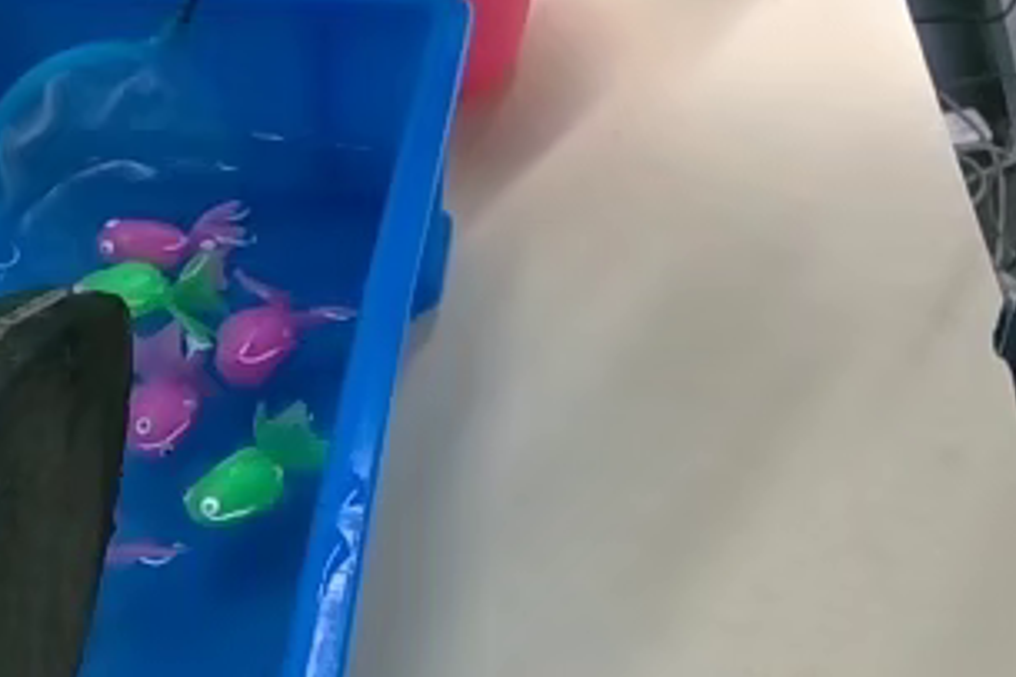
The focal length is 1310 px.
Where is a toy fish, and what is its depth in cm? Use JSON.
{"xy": [248, 481], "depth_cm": 29.8}
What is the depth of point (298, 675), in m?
0.212
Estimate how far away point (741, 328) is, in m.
0.405
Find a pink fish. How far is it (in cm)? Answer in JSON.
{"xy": [158, 245], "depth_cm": 35.7}
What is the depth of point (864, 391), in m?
0.389
